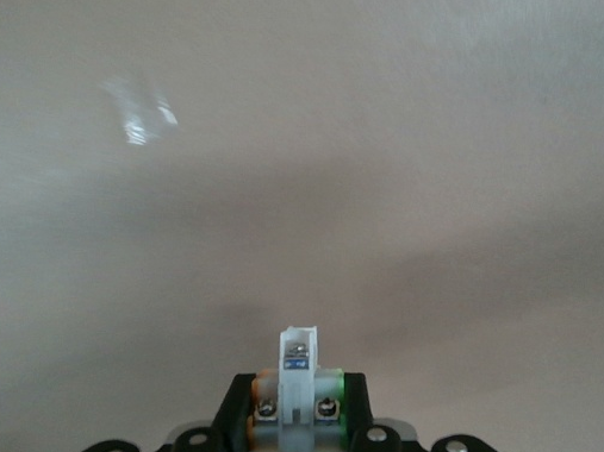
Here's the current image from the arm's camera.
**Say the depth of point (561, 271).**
It's 21.5 centimetres away.

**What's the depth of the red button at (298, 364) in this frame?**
I'd say 14.4 centimetres.

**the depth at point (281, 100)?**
Point (281, 100) sits about 20.7 centimetres away.

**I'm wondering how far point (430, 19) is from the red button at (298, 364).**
Straight line: 15.1 centimetres.

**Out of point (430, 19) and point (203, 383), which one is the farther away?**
Point (203, 383), it's more distant.

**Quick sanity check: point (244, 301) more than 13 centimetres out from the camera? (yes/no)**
yes

